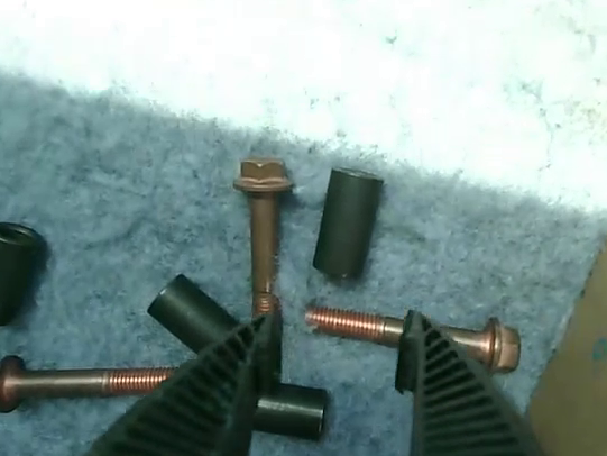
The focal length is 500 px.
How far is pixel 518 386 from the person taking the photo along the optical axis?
0.594ft

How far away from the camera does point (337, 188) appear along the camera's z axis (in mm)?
163

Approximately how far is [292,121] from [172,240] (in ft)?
0.202

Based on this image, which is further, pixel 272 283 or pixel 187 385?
pixel 272 283

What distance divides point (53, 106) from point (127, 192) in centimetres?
3.9

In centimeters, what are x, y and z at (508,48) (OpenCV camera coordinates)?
(6.6, -5.8, 16.3)

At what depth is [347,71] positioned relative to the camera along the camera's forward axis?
169 millimetres

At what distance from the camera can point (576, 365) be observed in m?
0.160

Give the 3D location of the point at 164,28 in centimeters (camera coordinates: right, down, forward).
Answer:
(-4.7, -6.7, 17.4)

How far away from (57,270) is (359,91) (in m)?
0.129

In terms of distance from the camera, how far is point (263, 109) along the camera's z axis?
0.573 ft

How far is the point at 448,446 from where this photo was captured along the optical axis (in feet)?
0.271

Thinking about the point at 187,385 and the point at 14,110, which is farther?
the point at 14,110

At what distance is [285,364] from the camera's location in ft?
0.621

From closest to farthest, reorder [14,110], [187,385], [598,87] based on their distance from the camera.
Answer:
[187,385] → [598,87] → [14,110]

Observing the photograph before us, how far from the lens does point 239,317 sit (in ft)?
0.618

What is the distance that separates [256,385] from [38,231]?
123 mm

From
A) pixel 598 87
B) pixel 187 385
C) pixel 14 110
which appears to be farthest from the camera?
pixel 14 110

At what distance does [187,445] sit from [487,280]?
125mm

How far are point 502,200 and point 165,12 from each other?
13.0cm

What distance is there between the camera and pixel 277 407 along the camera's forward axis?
178 millimetres

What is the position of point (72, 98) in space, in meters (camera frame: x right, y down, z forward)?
(-0.081, -0.045, 0.181)

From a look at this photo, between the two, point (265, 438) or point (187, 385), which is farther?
point (265, 438)
